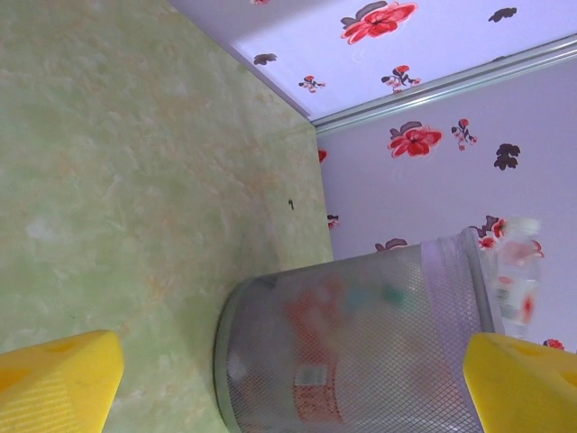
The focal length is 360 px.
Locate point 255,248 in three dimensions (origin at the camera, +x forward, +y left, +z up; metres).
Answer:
(0.522, 0.048, -0.047)

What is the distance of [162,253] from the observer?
360 mm

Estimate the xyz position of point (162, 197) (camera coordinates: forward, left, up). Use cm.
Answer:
(37.5, 13.3, 2.0)

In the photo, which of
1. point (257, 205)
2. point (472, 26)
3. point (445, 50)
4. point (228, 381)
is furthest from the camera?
point (445, 50)

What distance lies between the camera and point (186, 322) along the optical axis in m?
0.37

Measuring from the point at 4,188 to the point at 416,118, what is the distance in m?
0.79

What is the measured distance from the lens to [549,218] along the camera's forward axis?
0.69 meters

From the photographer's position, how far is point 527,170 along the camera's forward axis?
2.348 ft

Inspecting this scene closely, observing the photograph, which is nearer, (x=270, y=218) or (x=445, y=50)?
(x=270, y=218)

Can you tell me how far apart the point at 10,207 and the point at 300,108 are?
65.6cm

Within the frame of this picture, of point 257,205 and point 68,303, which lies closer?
point 68,303

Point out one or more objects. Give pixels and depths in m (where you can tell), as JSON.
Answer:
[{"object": "bin", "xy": [361, 362], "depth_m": 0.302}, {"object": "clear bottle", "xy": [517, 271]}]

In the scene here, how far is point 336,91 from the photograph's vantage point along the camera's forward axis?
772 mm

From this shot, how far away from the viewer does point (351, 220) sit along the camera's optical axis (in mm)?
871

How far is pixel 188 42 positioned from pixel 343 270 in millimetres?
360

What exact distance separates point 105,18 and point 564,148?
806mm

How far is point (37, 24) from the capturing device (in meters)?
0.29

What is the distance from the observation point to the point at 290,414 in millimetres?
343
